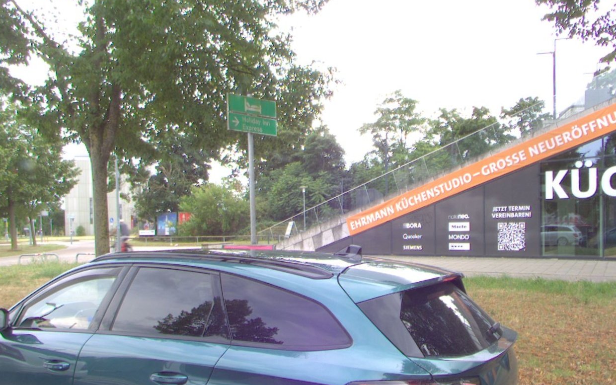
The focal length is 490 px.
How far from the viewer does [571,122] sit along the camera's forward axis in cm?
1657

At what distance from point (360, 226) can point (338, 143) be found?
33.9 m

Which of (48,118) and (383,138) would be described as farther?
(383,138)

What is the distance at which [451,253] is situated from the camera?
18938 millimetres

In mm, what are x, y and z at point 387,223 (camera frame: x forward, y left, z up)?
(20758, -3409, -1295)

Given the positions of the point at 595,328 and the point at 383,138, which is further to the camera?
the point at 383,138

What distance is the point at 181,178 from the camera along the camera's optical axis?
60.4 meters

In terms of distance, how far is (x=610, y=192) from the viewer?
15619 millimetres

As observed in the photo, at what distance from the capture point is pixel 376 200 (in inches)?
967

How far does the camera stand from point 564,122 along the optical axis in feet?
54.9

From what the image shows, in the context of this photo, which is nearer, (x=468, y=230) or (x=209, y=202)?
(x=468, y=230)

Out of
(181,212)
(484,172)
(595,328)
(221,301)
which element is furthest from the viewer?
(181,212)

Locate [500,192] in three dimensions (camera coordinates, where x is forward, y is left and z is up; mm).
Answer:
(17902, -7191, -8)

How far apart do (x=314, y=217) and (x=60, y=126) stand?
42881mm

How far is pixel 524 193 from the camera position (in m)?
17.4

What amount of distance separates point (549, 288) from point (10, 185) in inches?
1479

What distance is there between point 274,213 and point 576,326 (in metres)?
48.9

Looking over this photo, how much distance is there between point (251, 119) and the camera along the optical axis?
5926 millimetres

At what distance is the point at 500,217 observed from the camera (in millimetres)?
17865

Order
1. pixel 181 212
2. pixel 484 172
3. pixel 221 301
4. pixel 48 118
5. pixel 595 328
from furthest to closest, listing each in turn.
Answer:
pixel 181 212 > pixel 484 172 > pixel 48 118 > pixel 595 328 > pixel 221 301

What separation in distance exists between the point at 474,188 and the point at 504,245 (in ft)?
7.78

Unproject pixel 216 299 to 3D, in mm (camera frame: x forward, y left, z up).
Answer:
(3515, 659, -747)

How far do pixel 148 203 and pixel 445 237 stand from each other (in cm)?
4909
